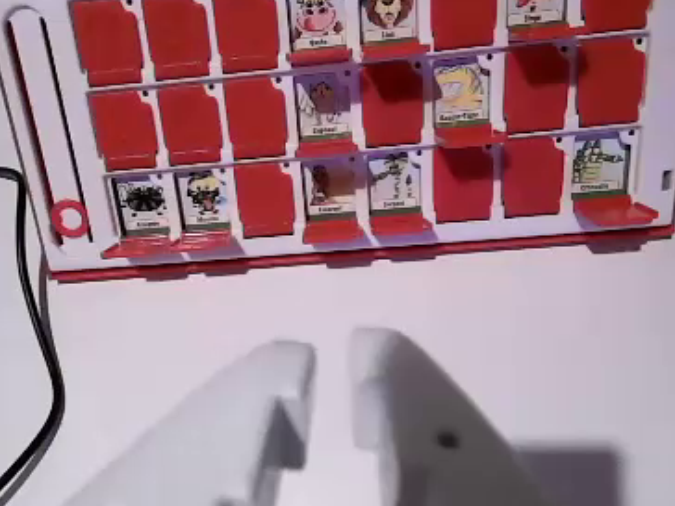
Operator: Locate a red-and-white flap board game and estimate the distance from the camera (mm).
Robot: [331, 65], 293 mm
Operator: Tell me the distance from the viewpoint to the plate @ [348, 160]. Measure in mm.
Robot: Plate not visible.
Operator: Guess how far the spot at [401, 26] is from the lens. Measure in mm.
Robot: 290
